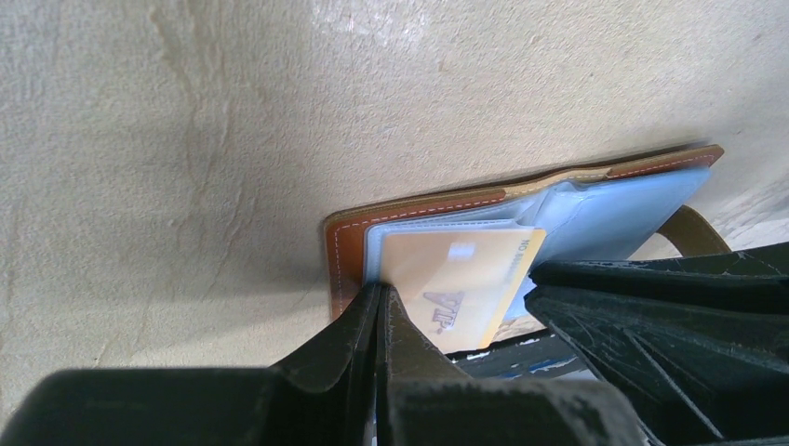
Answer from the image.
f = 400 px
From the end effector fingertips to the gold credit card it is 30 millimetres.
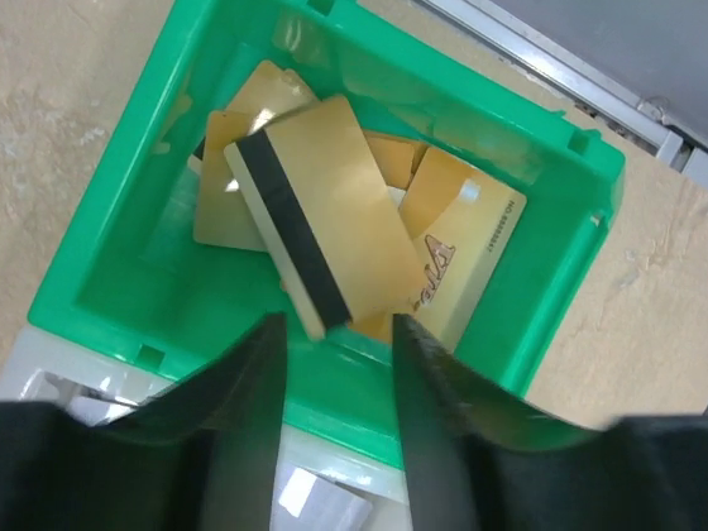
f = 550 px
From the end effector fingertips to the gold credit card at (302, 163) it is 86 millimetres.
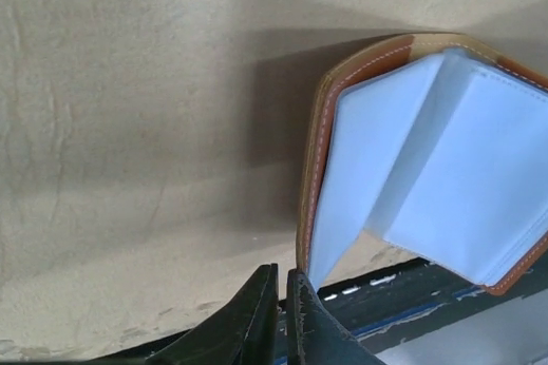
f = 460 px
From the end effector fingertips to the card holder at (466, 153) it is 78 millimetres.
